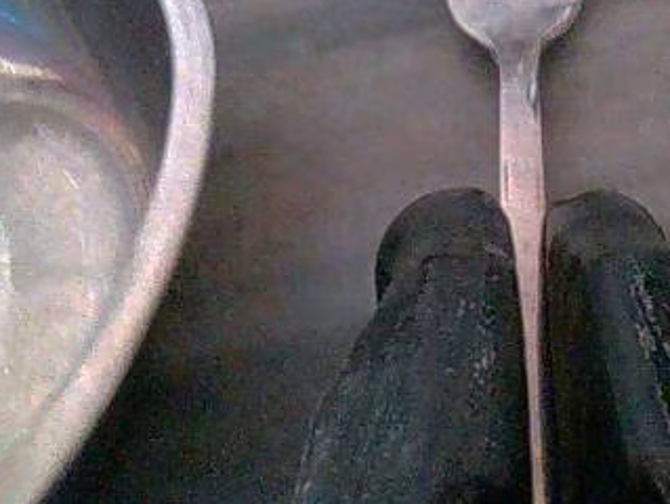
what is distance of pixel x=593, y=95 to the camera
Report lengths in m. Digits only. 0.114
Tell me the distance from the camera to pixel x=9, y=217. Report lengths in m. Digits only. 0.136
closest to cam between pixel x=444, y=425 and pixel x=78, y=202? pixel x=444, y=425
What's the z-distance of pixel x=64, y=118 from the camera? Report lengths in m. Digits only. 0.144
Estimate the true distance between pixel x=64, y=118 and pixel x=593, y=95. Report lengths in m. Digits only. 0.085
Range to pixel x=435, y=80? Report lengths in m. Digits only. 0.125
what is distance of pixel x=494, y=99 to the camera
Report lengths in m. Digits only. 0.120
